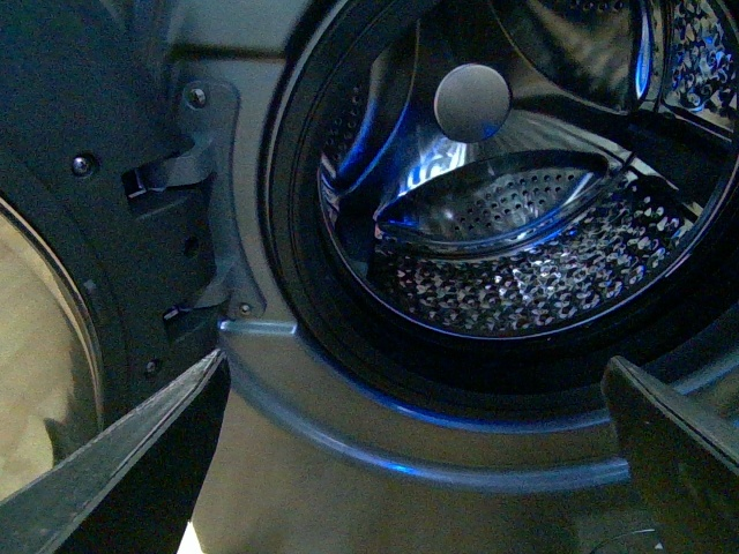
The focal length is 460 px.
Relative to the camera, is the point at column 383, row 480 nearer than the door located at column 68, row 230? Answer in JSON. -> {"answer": false}
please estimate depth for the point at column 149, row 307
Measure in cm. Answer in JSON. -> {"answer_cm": 25.2}
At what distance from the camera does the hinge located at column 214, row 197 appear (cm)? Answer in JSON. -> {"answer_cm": 28.4}
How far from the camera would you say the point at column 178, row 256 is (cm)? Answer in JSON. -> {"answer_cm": 26.2}
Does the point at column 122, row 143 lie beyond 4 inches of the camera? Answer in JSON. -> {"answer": true}
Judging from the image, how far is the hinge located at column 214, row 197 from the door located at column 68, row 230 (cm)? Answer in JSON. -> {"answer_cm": 9.7}
